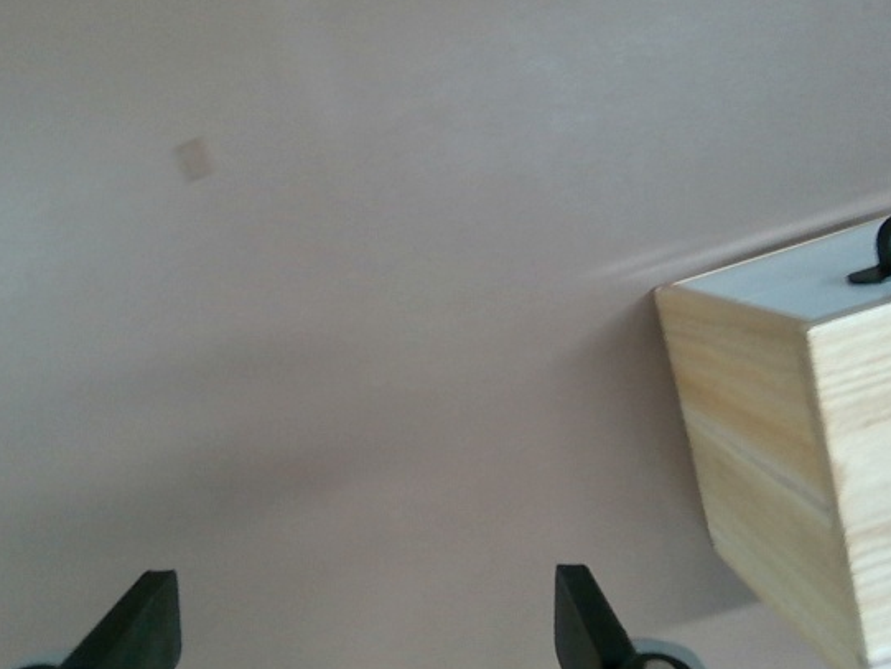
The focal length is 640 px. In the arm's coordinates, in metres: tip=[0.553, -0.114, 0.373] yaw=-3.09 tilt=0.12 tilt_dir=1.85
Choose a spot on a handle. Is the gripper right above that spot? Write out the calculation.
Handle: pixel (890, 266)
Going straight down, the gripper lands at: (385, 321)
Gap right in the image ≈ 0.302 m
Gap up in the image ≈ 0.055 m
Image right, in the arm's axes = (cos(yaw), sin(yaw)) = (cos(-3.09), sin(-3.09)) = (-0.999, -0.052)
Image up, in the arm's axes = (-sin(yaw), cos(yaw)) = (0.052, -0.999)
Move = gap right × image right + gap up × image up = 0.302 × (-0.999, -0.052) + 0.055 × (0.052, -0.999) = (-0.299, -0.071) m
Goal = tip + move = (0.553, -0.114) + (-0.299, -0.071) = (0.254, -0.185) m
Length of the move = √((-0.299)² + (-0.071)²) = 0.307 m
Lined up (within 0.02 m)? 0.307 ≥ 0.02, so no
